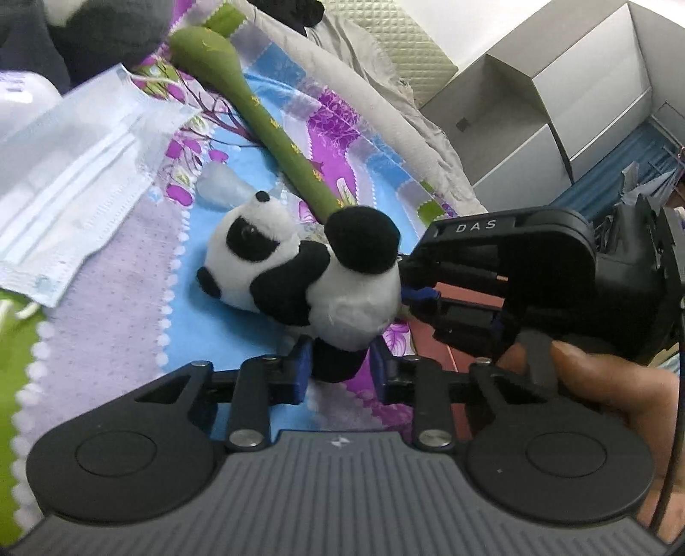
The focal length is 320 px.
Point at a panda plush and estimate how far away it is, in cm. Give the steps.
Pixel: (336, 292)
Opposite edges: (272, 317), (359, 206)
Size in the image = √((359 − 272)² + (317 − 206)²) = 141 px
Real size ≈ 6.7 cm
Distance = focal length × real size ÷ size in the image = 320 × 6.7 ÷ 141 = 15.2 cm
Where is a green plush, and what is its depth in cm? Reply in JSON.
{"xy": [201, 51], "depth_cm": 27.7}
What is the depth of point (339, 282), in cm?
15.1
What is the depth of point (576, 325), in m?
0.110
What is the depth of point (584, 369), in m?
0.084
